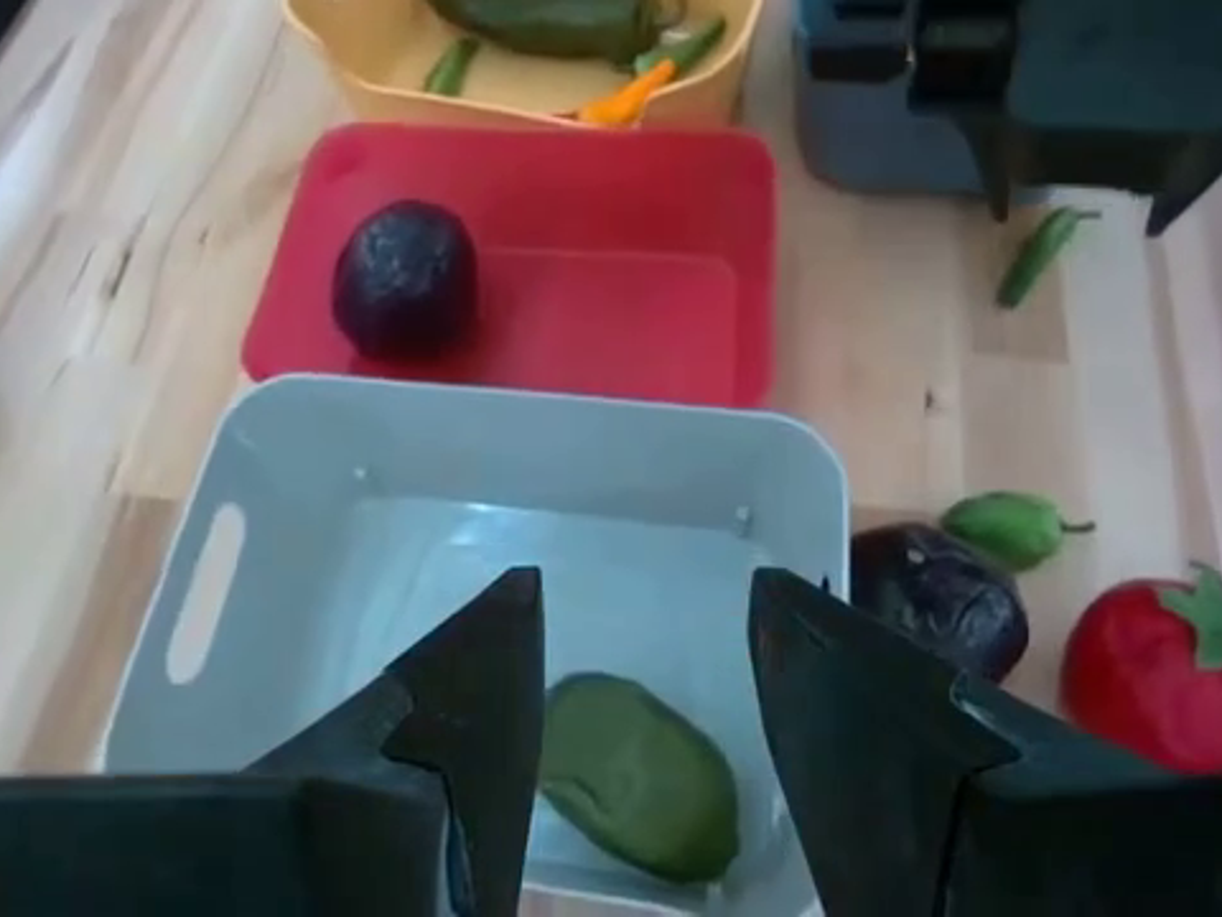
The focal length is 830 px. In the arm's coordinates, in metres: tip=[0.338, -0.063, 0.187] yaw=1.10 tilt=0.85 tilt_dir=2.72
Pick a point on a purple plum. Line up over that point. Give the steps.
Purple plum: pixel (403, 276)
Where the gripper would land: (636, 773)
Gap right in the picture ≈ -0.082 m
Gap up in the picture ≈ 0.179 m
Picture right, in the arm's axes = (cos(yaw), sin(yaw)) = (cos(1.10), sin(1.10)) = (0.454, 0.891)
Picture up, in the arm's axes = (-sin(yaw), cos(yaw)) = (-0.891, 0.454)
Move = gap right × picture right + gap up × picture up = -0.082 × (0.454, 0.891) + 0.179 × (-0.891, 0.454) = (-0.197, 0.008) m
Target = tip + move = (0.338, -0.063) + (-0.197, 0.008) = (0.141, -0.055) m
Length of the move = √((-0.197)² + 0.008²) = 0.197 m
Lined up already (within 0.02 m)? 0.197 ≥ 0.02, so no
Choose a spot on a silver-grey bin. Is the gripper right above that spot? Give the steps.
Silver-grey bin: pixel (283, 523)
Where the gripper would land: (636, 773)
Gap right in the picture ≈ -0.121 m
Gap up in the picture ≈ 0.086 m
Picture right, in the arm's axes = (cos(yaw), sin(yaw)) = (cos(1.10), sin(1.10)) = (0.454, 0.891)
Picture up, in the arm's axes = (-sin(yaw), cos(yaw)) = (-0.891, 0.454)
Move = gap right × picture right + gap up × picture up = -0.121 × (0.454, 0.891) + 0.086 × (-0.891, 0.454) = (-0.132, -0.069) m
Target = tip + move = (0.338, -0.063) + (-0.132, -0.069) = (0.206, -0.132) m
Length of the move = √((-0.132)² + (-0.069)²) = 0.149 m
Lined up (within 0.02 m)? 0.149 ≥ 0.02, so no
